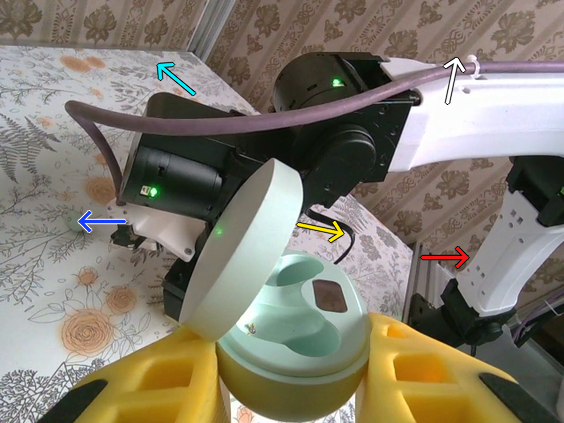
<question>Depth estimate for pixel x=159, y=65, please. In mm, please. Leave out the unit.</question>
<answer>683</answer>
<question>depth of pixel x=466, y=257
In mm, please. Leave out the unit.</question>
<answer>802</answer>
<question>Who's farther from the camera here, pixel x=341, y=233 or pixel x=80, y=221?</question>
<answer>pixel x=341, y=233</answer>
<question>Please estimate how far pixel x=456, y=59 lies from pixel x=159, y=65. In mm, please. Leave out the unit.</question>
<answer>591</answer>
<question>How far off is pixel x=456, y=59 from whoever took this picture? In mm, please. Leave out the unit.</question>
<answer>674</answer>
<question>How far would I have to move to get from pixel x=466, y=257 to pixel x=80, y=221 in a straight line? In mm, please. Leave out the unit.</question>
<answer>787</answer>
